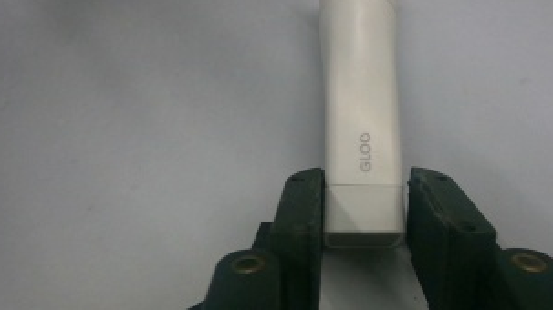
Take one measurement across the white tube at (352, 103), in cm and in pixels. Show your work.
Real span ≈ 1.6 cm
Endpoints: (325, 104), (396, 102)
Span in the image = sqrt((396 - 325)^2 + (104 - 102)^2) = 71 px
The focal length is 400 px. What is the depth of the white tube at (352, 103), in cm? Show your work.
Depth = focal length * real span / span in the image = 400 * 1.6 / 71 = 9.0 cm
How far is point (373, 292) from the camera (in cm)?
10.2
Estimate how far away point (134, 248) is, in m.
0.109
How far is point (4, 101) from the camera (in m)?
0.129
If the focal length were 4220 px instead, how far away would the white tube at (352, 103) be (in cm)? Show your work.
Depth = focal length * real span / span in the image = 4220 * 1.6 / 71 = 95.1 cm
